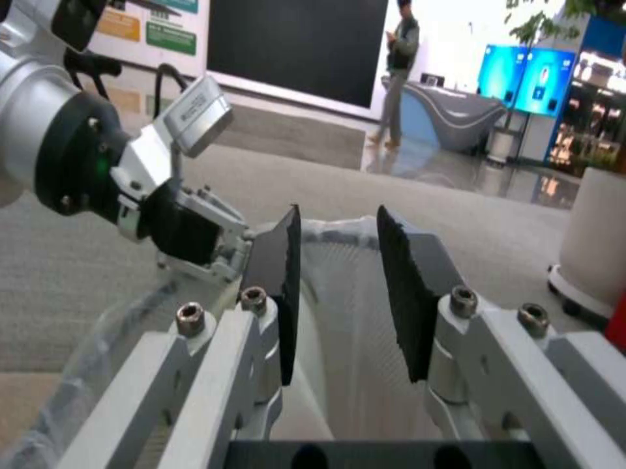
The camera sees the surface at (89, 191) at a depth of 20.8 cm.
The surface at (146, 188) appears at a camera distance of 20.6 cm.
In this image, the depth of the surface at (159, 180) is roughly 20.9 cm.
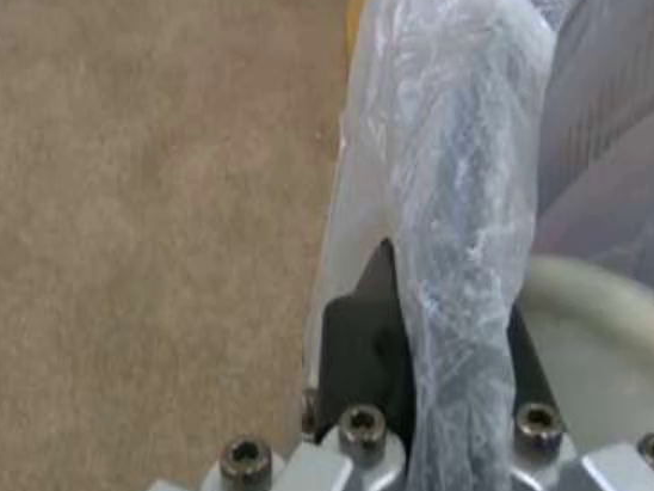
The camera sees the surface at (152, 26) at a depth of 94.6 cm.
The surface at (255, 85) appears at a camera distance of 92.2 cm.
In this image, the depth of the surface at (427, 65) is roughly 12.0 cm.
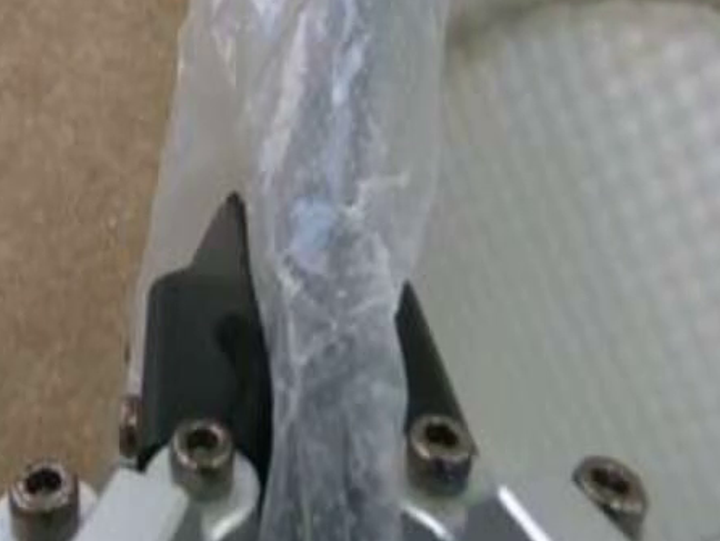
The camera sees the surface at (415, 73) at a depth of 12.2 cm.
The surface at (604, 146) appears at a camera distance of 19.1 cm.
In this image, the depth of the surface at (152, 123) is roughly 50.3 cm.
